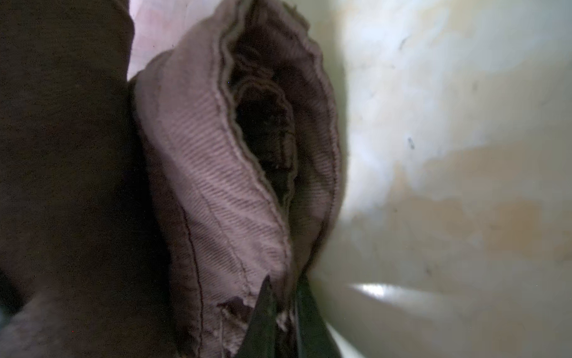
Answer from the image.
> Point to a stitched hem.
(224, 185)
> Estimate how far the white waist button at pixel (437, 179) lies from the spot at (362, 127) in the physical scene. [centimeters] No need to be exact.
white waist button not visible
